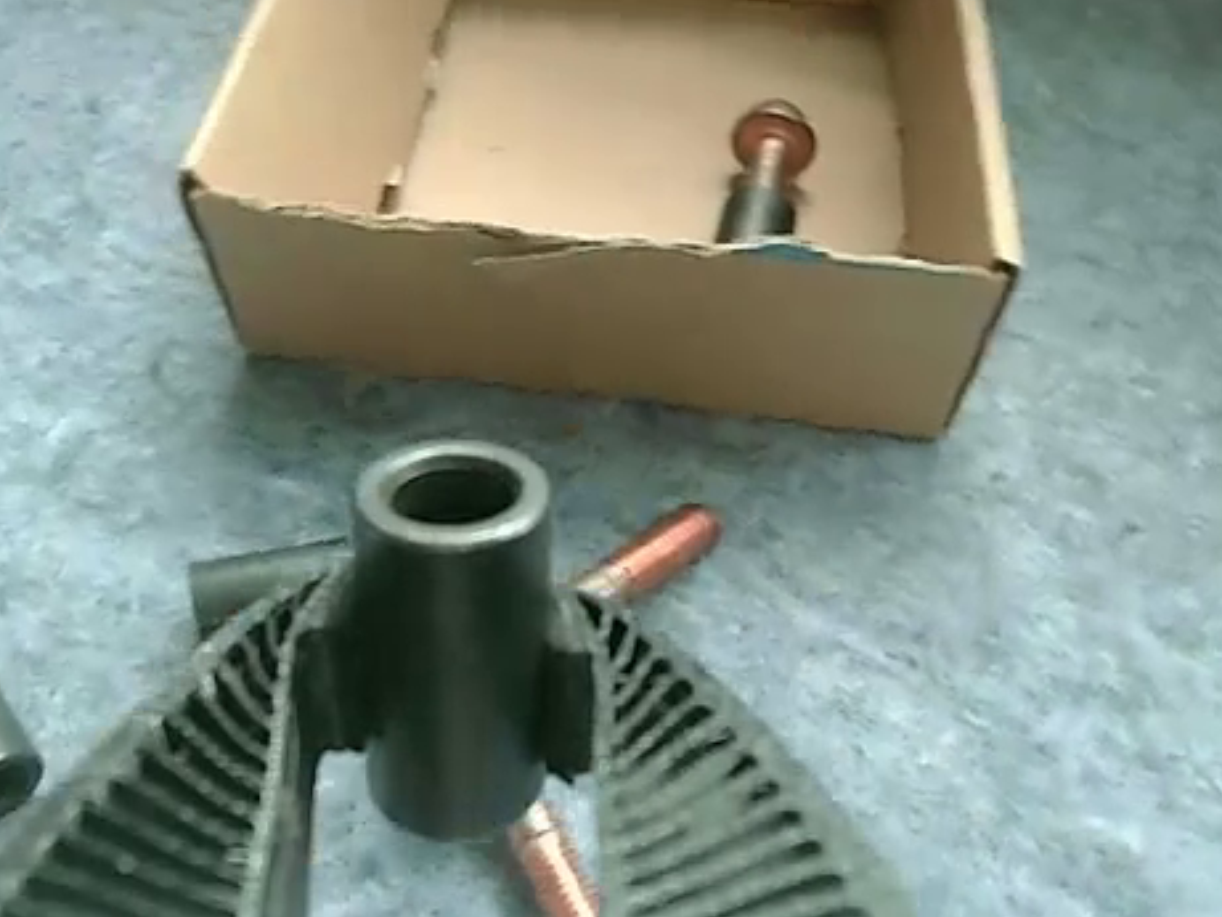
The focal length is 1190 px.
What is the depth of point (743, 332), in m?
0.228
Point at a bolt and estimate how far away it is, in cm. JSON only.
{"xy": [772, 139], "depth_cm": 28.4}
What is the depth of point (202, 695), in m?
0.098
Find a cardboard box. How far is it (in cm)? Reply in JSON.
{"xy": [526, 17], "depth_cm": 34.0}
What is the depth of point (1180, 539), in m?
0.233
